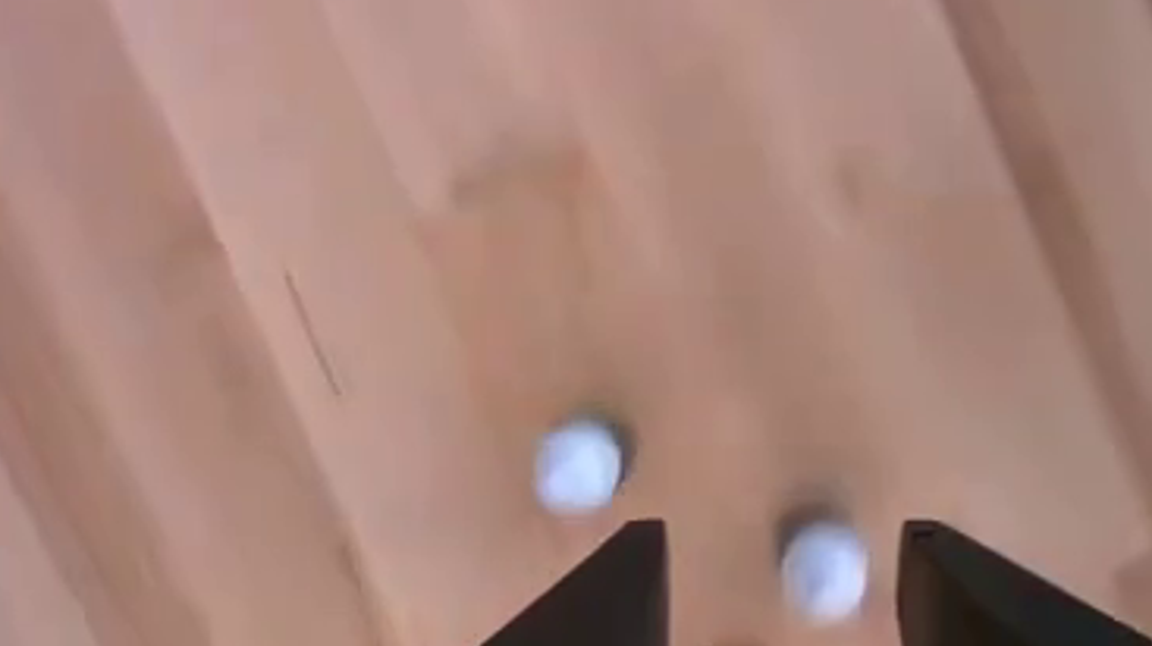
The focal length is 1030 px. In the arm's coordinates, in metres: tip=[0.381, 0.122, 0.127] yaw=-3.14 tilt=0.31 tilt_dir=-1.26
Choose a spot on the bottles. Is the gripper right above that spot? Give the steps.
Bottles: at (820, 572)
Where the gripper would land: (809, 447)
Gap right in the image ≈ 0.002 m
Gap up in the image ≈ -0.021 m
Image right, in the arm's axes = (cos(yaw), sin(yaw)) = (cos(-3.14), sin(-3.14)) = (-1.000, -0.002)
Image up, in the arm's axes = (-sin(yaw), cos(yaw)) = (0.002, -1.000)
Move = gap right * image right + gap up * image up = 0.002 * (-1.000, -0.002) + (-0.021) * (0.002, -1.000) = (-0.002, 0.021) m
Goal = tip + move = (0.381, 0.122) + (-0.002, 0.021) = (0.379, 0.143) m
Distance to move = sqrt((-0.002)^2 + 0.021^2) = 0.021 m
Lined up (within 0.02 m)? 0.021 >= 0.02, so no
